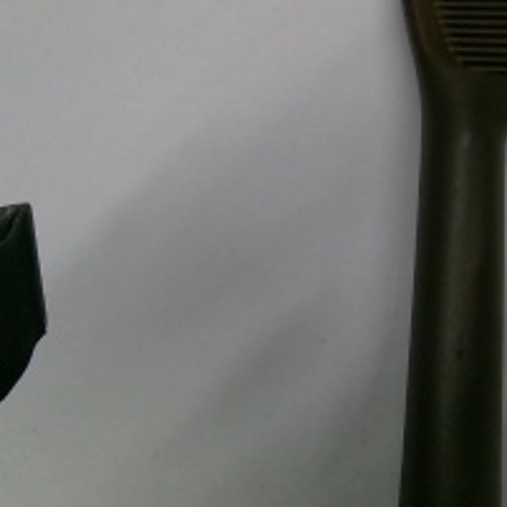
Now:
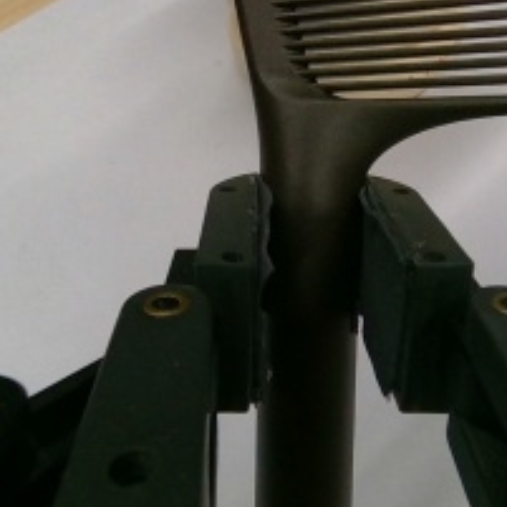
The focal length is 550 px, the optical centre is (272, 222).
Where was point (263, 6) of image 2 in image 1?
moved
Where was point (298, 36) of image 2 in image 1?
moved
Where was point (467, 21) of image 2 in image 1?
moved
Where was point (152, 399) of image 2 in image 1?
on the gripper
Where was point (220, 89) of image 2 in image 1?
out of view
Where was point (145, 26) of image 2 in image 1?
out of view
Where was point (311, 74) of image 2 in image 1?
moved
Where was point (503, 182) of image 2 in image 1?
out of view
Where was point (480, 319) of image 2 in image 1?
on the gripper
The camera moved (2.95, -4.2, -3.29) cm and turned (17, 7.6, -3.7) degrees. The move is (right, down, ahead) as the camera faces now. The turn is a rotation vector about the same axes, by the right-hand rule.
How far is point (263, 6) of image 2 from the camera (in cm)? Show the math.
In image 1: it moved, so can't triangulate
Estimated depth ≈ 10.3 cm
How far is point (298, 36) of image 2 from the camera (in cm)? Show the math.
In image 1: it moved, so can't triangulate
Estimated depth ≈ 10.2 cm
